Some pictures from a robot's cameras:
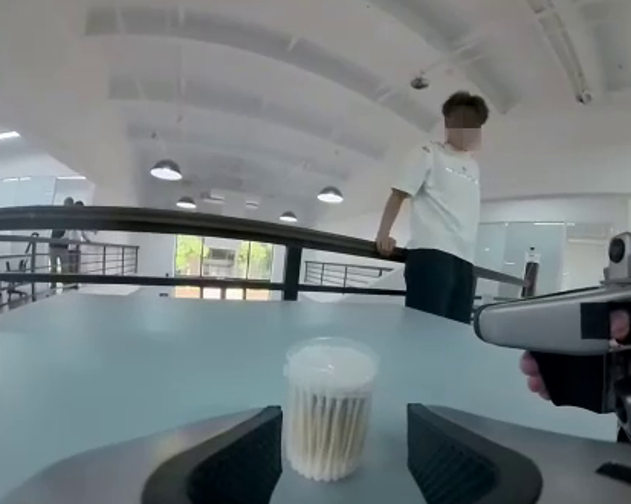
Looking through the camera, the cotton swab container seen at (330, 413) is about 0.12 m away.
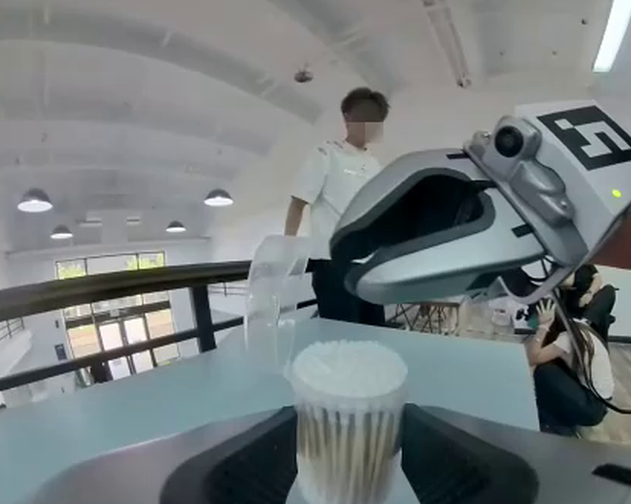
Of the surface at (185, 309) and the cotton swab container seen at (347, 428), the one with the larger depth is the surface at (185, 309).
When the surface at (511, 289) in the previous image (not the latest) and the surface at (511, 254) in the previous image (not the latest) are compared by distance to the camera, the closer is the surface at (511, 289) in the previous image (not the latest).
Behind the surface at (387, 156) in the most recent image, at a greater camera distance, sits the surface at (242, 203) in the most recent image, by 2.34 m.
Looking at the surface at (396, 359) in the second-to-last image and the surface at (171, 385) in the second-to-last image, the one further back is the surface at (396, 359) in the second-to-last image.
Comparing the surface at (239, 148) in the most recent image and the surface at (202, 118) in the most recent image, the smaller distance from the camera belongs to the surface at (202, 118) in the most recent image.
